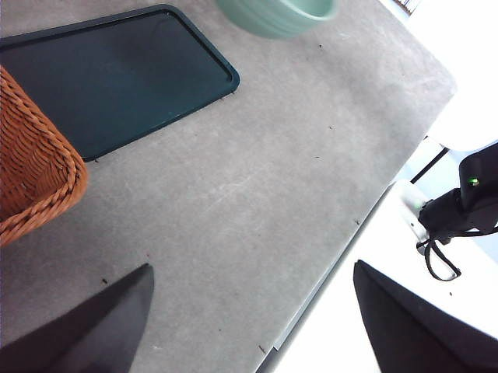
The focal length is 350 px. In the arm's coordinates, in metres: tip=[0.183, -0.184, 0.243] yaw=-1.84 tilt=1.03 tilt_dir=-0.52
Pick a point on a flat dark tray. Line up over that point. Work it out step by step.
Flat dark tray: pixel (117, 73)
Where the gripper would land: (154, 369)
Offset right in the image ≈ -0.096 m
Offset up in the image ≈ 0.304 m
Image right, in the arm's axes = (cos(yaw), sin(yaw)) = (cos(-1.84), sin(-1.84)) = (-0.266, -0.964)
Image up, in the arm's axes = (-sin(yaw), cos(yaw)) = (0.964, -0.266)
Move = offset right × image right + offset up × image up = -0.096 × (-0.266, -0.964) + 0.304 × (0.964, -0.266) = (0.319, 0.012) m
New position = tip + move = (0.183, -0.184) + (0.319, 0.012) = (0.502, -0.172) m
Length of the move = √(0.319² + 0.012²) = 0.319 m
Lined up already (within 0.02 m)? 0.319 ≥ 0.02, so no
